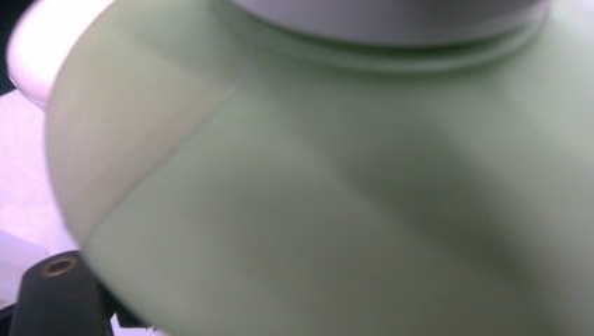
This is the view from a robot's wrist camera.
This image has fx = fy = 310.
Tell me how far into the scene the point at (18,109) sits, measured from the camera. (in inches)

12.4in.

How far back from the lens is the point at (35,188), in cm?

26.5cm.

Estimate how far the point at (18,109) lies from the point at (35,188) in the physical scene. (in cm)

11.2cm.

